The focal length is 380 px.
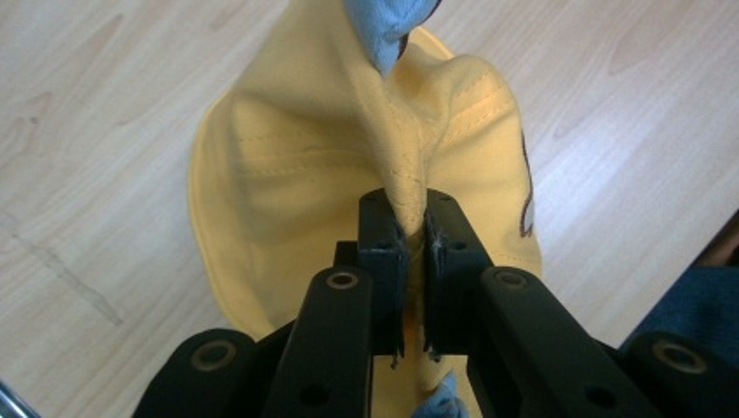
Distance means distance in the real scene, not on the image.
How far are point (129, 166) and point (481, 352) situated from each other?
26.6 cm

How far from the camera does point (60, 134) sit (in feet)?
0.843

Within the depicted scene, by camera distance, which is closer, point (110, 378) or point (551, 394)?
point (551, 394)

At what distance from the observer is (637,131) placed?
25.9cm

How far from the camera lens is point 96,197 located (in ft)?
0.840

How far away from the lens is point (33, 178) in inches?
10.07

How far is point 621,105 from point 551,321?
0.260m

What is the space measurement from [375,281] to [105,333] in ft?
0.846

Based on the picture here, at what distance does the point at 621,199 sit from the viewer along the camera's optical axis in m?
0.257

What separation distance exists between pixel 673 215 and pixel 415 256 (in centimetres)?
25.6

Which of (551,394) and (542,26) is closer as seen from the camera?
(551,394)

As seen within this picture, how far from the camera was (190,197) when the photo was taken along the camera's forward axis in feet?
0.808

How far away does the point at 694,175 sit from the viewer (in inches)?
10.17

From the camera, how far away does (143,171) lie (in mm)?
257

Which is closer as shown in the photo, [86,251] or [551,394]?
[551,394]

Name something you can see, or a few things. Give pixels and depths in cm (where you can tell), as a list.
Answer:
- yellow hat [288,175]
- light blue ear [384,26]: 9.1 cm

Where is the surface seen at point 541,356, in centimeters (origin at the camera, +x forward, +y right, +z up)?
(5.4, 2.5, -2.1)

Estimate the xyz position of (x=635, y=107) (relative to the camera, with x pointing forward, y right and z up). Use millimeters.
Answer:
(259, 183, 71)
